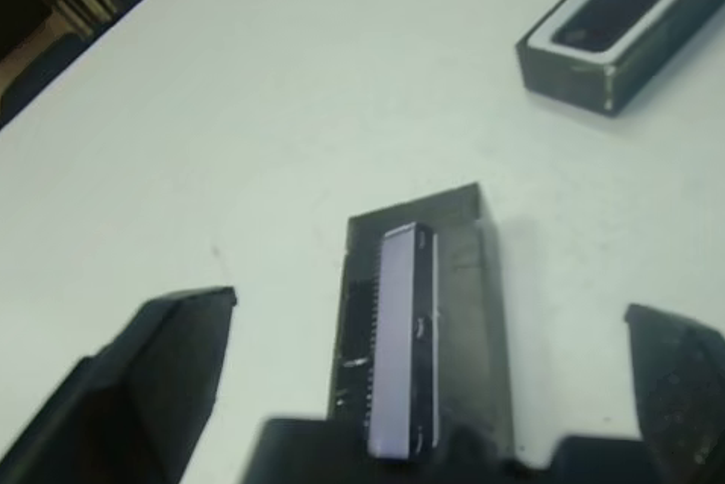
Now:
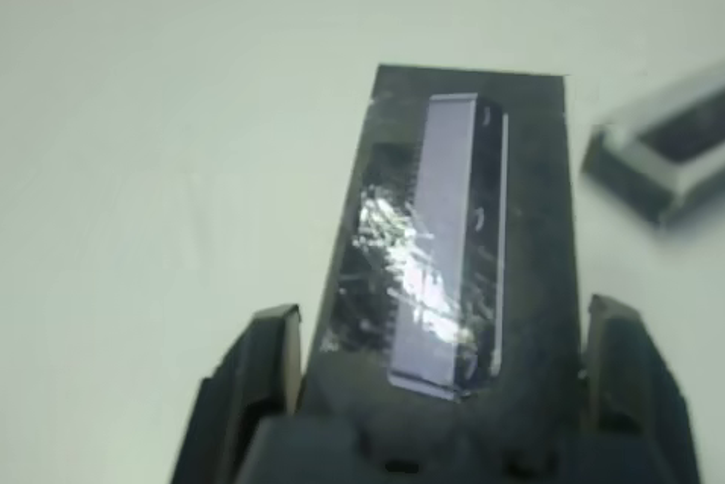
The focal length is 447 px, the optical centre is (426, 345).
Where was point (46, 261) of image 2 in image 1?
[117, 310]
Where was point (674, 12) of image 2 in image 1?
out of view
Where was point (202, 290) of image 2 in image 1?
hidden
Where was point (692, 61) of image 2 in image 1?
out of view
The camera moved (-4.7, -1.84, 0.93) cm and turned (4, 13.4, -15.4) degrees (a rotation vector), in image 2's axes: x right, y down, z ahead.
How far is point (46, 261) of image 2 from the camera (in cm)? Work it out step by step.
Same point in image 1: (117, 310)
Lens distortion: small
Corrected for the turn = (117, 310) rotated by (-4, -13.4, 15.4) degrees = (-42, 223)
Shift in x = -42 − 46 = -88 px
Pixels from centre = -42 − 426 = -468 px
Depth = (focal length × move right − pixels from centre × move ahead) / shift = (447 × (-4.7) − (-468) × 0.93) / (-88) = (-2100.9 − (-435.24)) / (-88) = -1665.66 / (-88) = 18.9 cm
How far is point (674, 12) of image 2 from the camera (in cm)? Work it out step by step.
Same point in image 1: out of view, so can't triangulate
Depth by eye ≈ 28.4 cm
